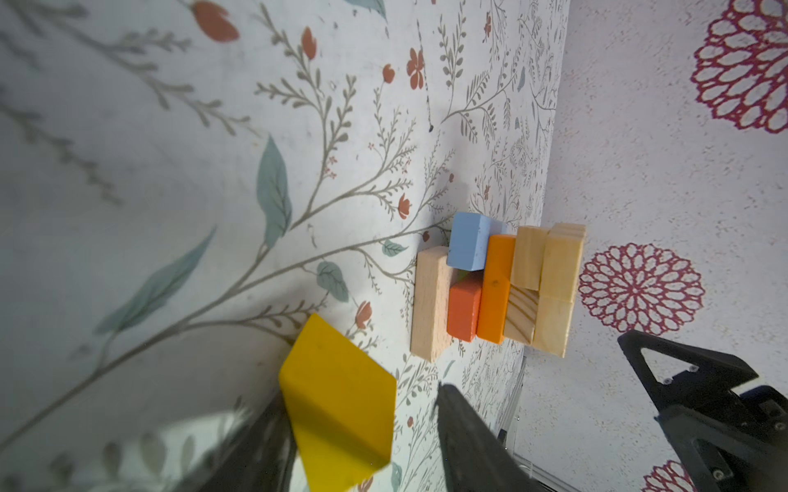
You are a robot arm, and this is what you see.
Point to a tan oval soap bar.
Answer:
No tan oval soap bar in this image
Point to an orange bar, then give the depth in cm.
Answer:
(495, 290), 16 centimeters
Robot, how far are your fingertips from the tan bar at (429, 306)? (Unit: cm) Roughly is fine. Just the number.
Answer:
7
